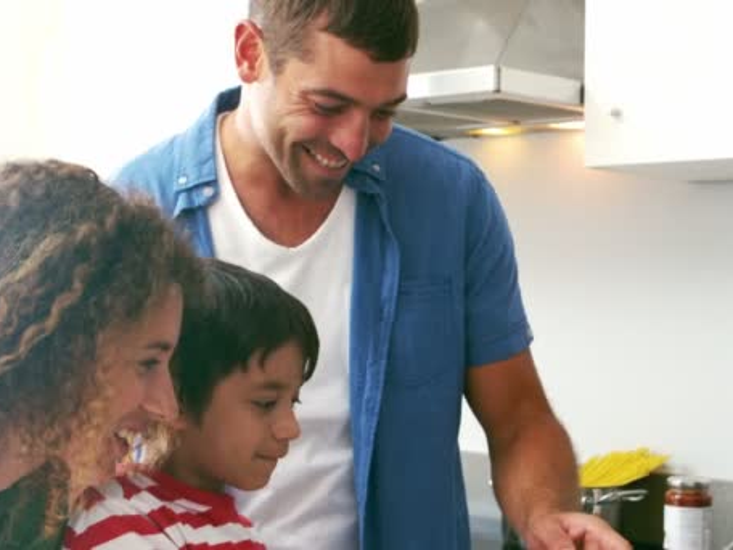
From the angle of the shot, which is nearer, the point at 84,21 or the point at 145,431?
the point at 145,431

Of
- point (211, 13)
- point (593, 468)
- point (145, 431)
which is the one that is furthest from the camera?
point (211, 13)

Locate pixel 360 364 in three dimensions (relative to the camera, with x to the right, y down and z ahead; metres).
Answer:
(-0.01, 0.09, 1.31)

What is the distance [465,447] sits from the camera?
2.63 metres

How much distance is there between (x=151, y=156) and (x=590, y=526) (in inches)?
22.4

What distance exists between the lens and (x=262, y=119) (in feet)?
4.26

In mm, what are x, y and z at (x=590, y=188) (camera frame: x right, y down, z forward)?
(404, -155, 2451)

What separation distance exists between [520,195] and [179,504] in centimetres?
160

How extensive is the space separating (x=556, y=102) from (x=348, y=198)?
0.88 metres

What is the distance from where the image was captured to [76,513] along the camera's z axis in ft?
3.10

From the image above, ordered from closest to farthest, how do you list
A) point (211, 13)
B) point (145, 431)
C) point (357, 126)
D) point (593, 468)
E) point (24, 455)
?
1. point (24, 455)
2. point (145, 431)
3. point (357, 126)
4. point (593, 468)
5. point (211, 13)

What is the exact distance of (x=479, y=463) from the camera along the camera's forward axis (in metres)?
2.56

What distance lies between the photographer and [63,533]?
92cm

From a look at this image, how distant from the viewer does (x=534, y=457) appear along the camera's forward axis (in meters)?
1.48

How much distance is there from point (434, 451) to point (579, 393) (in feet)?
3.60

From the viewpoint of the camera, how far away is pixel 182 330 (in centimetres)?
101

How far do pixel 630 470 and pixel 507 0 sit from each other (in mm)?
818

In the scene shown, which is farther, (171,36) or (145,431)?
(171,36)

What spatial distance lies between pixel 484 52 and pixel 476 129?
0.82ft

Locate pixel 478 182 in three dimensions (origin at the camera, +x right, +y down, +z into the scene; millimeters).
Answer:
(122, -101, 1480)

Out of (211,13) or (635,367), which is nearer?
(635,367)

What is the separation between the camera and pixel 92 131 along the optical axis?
306cm

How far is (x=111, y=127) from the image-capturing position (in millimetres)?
3025
